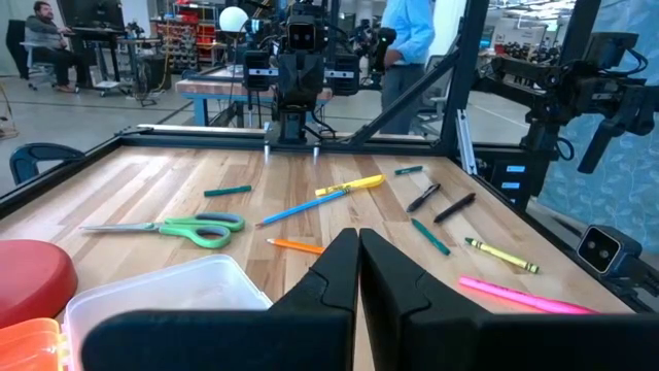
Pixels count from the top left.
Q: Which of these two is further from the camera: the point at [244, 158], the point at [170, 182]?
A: the point at [244, 158]
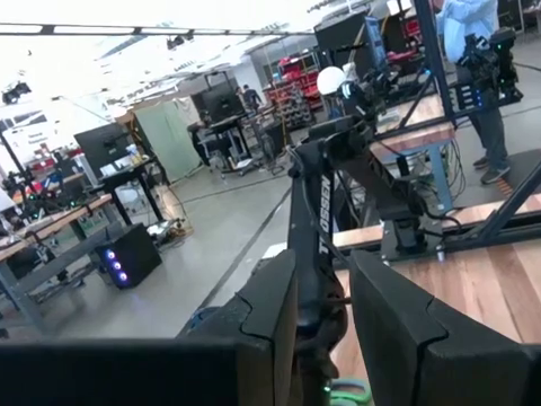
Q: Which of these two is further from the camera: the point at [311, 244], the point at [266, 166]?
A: the point at [266, 166]
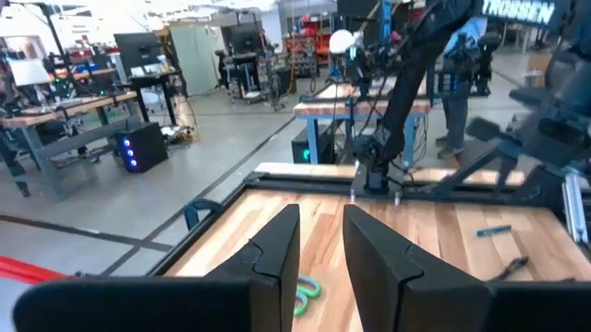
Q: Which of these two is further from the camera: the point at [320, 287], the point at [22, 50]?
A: the point at [22, 50]
